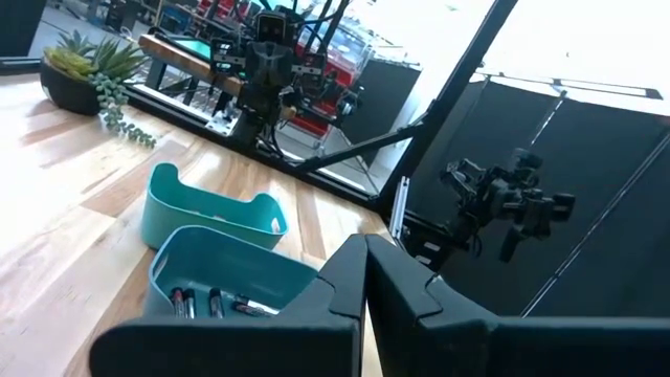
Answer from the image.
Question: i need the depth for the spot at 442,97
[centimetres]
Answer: About 74.1 cm.

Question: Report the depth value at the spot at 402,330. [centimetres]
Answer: Its depth is about 6.8 cm.

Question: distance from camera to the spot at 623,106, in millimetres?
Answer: I'd estimate 2116 mm.

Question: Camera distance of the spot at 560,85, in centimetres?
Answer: Roughly 252.6 cm.

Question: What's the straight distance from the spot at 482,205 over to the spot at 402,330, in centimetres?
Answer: Just about 85.8 cm.

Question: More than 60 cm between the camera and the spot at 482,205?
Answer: Yes.

